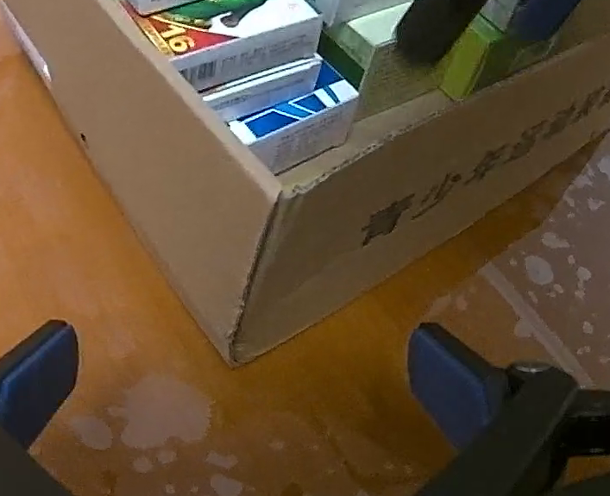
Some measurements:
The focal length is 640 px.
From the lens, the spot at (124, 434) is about 21.9 centimeters away.
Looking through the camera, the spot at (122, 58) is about 18.4 centimeters away.
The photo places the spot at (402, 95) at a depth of 32.7 centimeters.
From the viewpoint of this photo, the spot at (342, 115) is 29.1 centimeters away.
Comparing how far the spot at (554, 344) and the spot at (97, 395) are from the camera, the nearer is the spot at (97, 395).
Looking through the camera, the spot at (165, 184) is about 20.0 centimeters away.
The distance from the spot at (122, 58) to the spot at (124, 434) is 13.1 centimeters.
